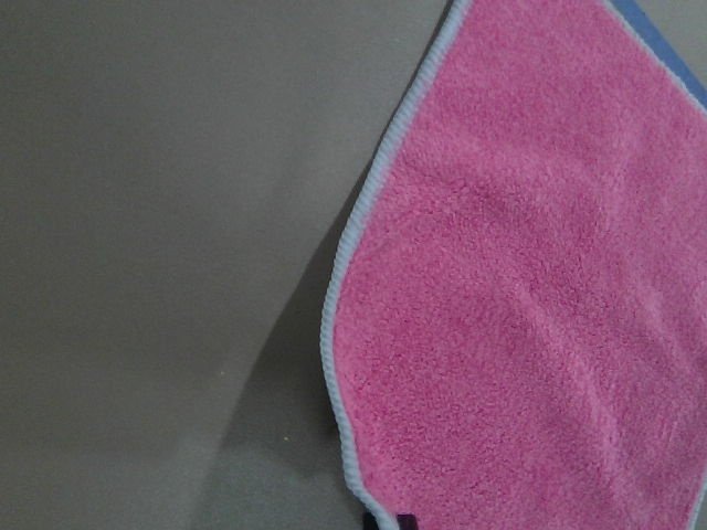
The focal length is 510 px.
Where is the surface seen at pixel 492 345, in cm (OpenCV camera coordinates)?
(5.5, 3.1, 20.4)

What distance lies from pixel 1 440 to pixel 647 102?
0.281m

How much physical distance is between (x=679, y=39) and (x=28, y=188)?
27.9cm

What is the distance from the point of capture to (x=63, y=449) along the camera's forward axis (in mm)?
150

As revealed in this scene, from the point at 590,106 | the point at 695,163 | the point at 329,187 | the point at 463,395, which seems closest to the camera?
the point at 329,187

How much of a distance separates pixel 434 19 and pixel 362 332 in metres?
0.119

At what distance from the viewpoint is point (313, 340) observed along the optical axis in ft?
0.585

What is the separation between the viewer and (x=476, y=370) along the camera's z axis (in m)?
0.202

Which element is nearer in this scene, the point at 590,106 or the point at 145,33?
the point at 145,33

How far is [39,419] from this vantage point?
5.79 inches

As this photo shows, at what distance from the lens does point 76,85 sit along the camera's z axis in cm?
14.6

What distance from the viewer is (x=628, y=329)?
235 millimetres

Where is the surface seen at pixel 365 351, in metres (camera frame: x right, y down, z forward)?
(0.004, 0.030, 0.184)

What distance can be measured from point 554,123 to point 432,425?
0.133m

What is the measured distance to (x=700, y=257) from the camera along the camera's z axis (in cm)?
25.5

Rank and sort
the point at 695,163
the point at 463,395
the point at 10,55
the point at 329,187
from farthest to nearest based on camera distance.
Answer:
the point at 695,163
the point at 463,395
the point at 329,187
the point at 10,55

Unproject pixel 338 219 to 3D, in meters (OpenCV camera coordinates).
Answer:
(-0.005, -0.017, 0.180)

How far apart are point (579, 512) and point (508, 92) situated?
7.29 inches

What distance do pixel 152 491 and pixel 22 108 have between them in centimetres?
11.9

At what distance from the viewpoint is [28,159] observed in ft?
0.467

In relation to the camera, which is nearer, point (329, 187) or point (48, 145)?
point (48, 145)

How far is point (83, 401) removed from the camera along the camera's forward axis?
15.1 cm

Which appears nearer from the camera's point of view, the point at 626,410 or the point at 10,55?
the point at 10,55
